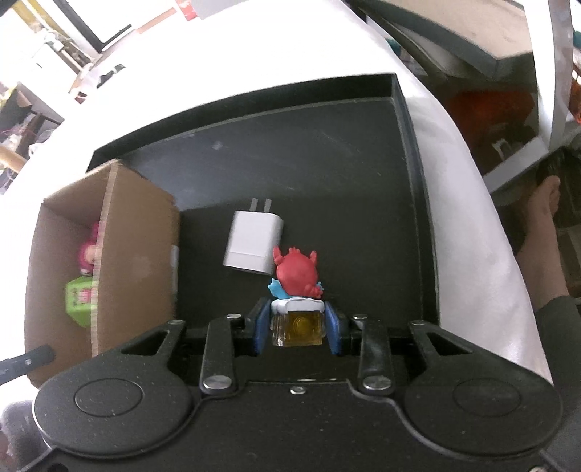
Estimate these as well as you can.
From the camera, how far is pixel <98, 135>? 36.1 centimetres
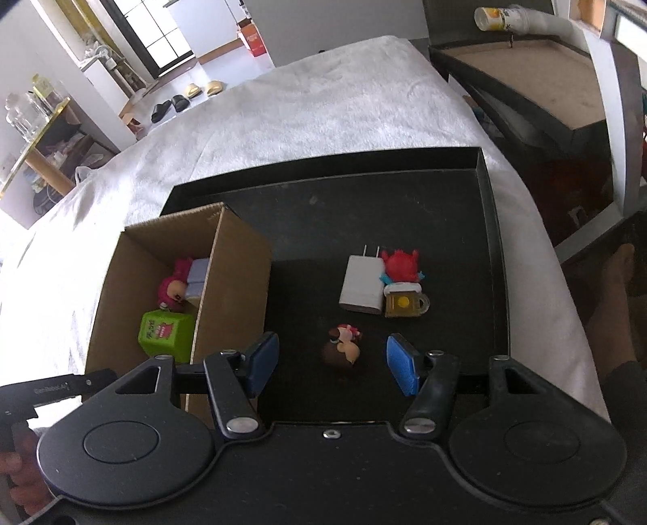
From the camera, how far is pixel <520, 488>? 3.4 centimetres
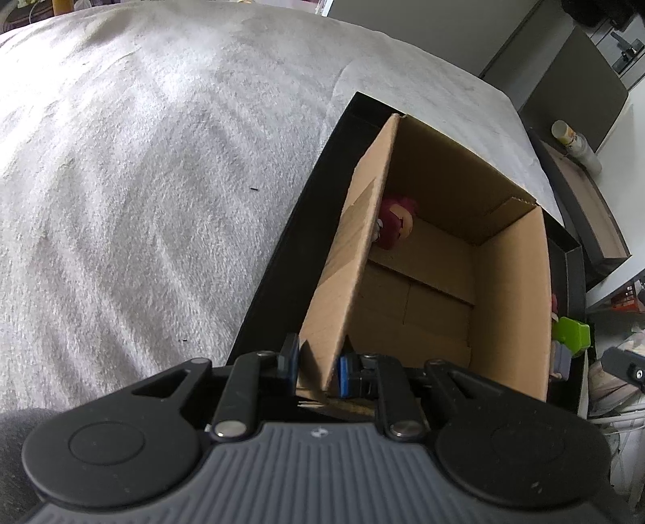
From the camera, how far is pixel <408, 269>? 20.7 centimetres
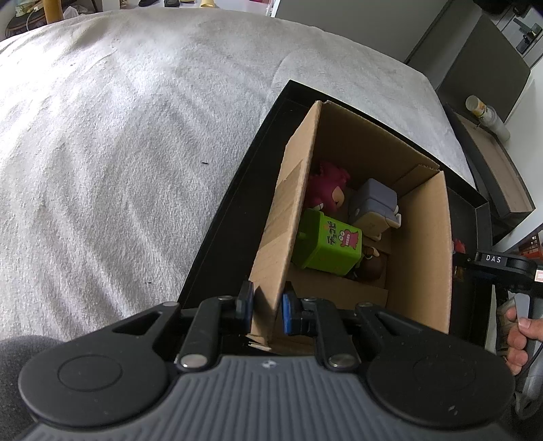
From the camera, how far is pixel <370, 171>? 21.7 centimetres
